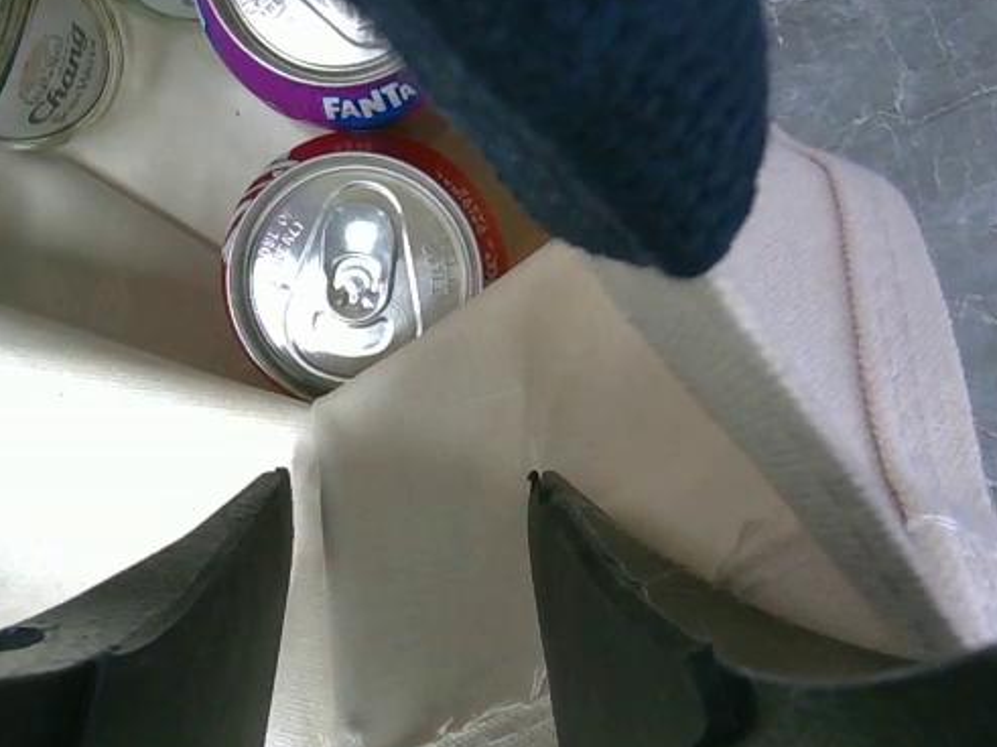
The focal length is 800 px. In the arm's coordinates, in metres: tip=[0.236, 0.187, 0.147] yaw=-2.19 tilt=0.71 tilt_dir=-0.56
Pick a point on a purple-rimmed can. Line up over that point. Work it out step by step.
Purple-rimmed can: at (291, 41)
Where the gripper would land: (411, 492)
Gap right in the image ≈ -0.025 m
Gap up in the image ≈ 0.087 m
Image right, in the arm's axes = (cos(yaw), sin(yaw)) = (cos(-2.19), sin(-2.19)) = (-0.580, -0.814)
Image up, in the arm's axes = (-sin(yaw), cos(yaw)) = (0.814, -0.580)
Move = gap right × image right + gap up × image up = -0.025 × (-0.580, -0.814) + 0.087 × (0.814, -0.580) = (0.085, -0.030) m
Target = tip + move = (0.236, 0.187) + (0.085, -0.030) = (0.321, 0.157) m
Distance to move = √(0.085² + (-0.030)²) = 0.090 m
Lined up to begin with (within 0.02 m)? 0.090 ≥ 0.02, so no
